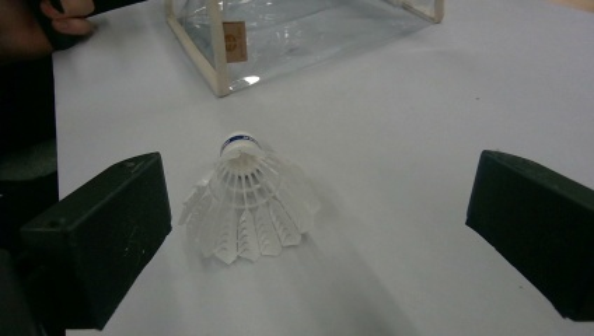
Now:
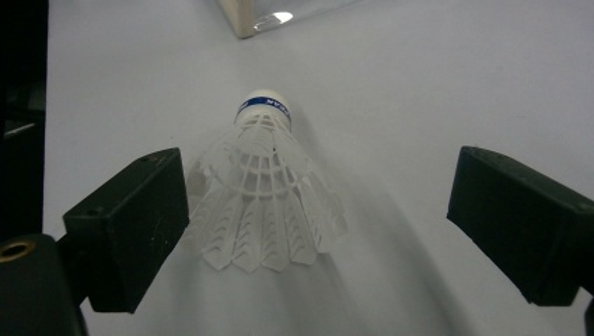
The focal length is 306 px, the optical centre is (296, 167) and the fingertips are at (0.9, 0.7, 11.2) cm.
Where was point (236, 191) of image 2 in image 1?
[230, 206]
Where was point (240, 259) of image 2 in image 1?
[244, 253]
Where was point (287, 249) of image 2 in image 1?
[278, 239]
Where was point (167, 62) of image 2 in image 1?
[159, 117]
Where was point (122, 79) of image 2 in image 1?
[122, 131]
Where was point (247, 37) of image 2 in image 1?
[224, 95]
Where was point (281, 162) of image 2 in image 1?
[260, 180]
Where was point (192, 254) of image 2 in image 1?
[204, 256]
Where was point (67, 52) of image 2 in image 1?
[73, 114]
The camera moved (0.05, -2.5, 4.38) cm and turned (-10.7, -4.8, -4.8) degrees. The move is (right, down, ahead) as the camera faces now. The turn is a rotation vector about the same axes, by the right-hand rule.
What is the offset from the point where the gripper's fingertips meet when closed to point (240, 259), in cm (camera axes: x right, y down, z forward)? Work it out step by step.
Match in image 1: (244, 253)
Lens distortion: small
With the camera's turn undone = (244, 253) rotated by (10.7, 4.8, 4.8) degrees = (267, 190)
Parallax in y = 190 - 259 = -69 px
Pixels from centre = 190 - 167 = 23 px
Depth = (focal length * move down - pixels from centre * move ahead) / parallax = (306 * (-2.5) - 23 * 4.38) / (-69) = (-765 - 100.74) / (-69) = -865.74 / (-69) = 12.5 cm
Right of the camera = (x - centre x) * depth / focal length = (240 - 296) * 12.5 / 306 = -2.3 cm
Down from the camera = (y - centre y) * depth / focal length = (259 - 167) * 12.5 / 306 = 3.8 cm
From the fingertips = (right, down, depth) - fingertips = (-2.3, 3.8, 12.5) - (0.9, 0.7, 11.2) = (-3.2, 3.1, 1.3) cm
If I closed now, would that point be between the fingertips? no
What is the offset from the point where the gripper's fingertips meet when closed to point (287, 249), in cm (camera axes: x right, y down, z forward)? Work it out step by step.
Match in image 1: (278, 239)
Lens distortion: small
With the camera's turn undone = (278, 239) rotated by (10.7, 4.8, 4.8) degrees = (300, 180)
Parallax in y = 180 - 249 = -69 px
Pixels from centre = 180 - 167 = 13 px
Depth = (focal length * move down - pixels from centre * move ahead) / parallax = (306 * (-2.5) - 13 * 4.38) / (-69) = (-765 - 56.94) / (-69) = -821.94 / (-69) = 11.9 cm
Right of the camera = (x - centre x) * depth / focal length = (287 - 296) * 11.9 / 306 = -0.4 cm
Down from the camera = (y - centre y) * depth / focal length = (249 - 167) * 11.9 / 306 = 3.2 cm
From the fingertips = (right, down, depth) - fingertips = (-0.4, 3.2, 11.9) - (0.9, 0.7, 11.2) = (-1.3, 2.5, 0.7) cm
If I closed now, would that point be between the fingertips? no
